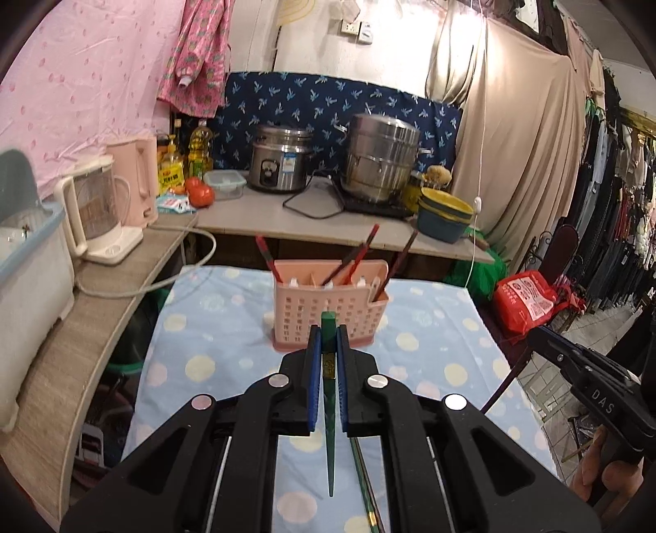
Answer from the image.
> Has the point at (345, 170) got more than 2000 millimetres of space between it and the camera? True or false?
False.
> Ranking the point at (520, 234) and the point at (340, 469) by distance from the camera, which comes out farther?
The point at (520, 234).
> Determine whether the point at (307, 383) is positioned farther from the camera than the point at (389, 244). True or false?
False.
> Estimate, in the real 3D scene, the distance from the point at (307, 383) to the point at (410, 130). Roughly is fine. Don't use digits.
Nine hundred thirteen millimetres.
